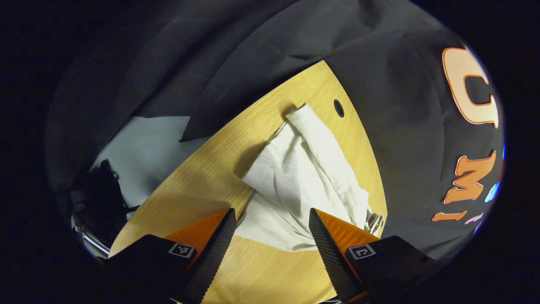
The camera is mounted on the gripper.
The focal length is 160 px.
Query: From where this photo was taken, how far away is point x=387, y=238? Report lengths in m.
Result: 0.060
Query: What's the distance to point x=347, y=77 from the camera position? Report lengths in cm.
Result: 40.4
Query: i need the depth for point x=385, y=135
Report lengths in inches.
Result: 18.1
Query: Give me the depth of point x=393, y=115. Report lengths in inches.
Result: 15.2
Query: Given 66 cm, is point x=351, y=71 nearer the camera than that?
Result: Yes.
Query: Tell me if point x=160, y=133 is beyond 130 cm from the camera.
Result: No.
